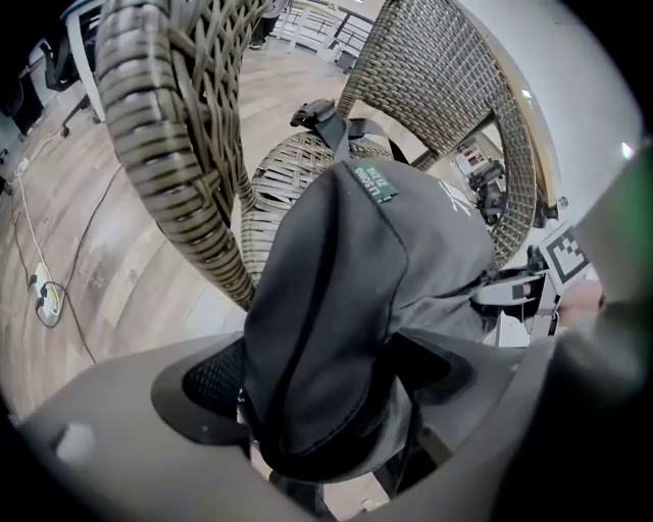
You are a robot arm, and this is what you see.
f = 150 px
Estimate the distance from the camera to the spot at (248, 137). Report lengths in m. 0.530 m.
Estimate how far from the lens the spot at (318, 151) is. Report lengths in m. 0.155 m.
which of the spot at (253, 123) and the spot at (403, 147) does the camera see from farther away The spot at (403, 147).
From where the camera is, is the spot at (245, 242) the more distant one compared to the spot at (324, 140)? Yes or no? No.
Could you check if the spot at (354, 132) is closer to the camera than 0.08 m? Yes or no? No.
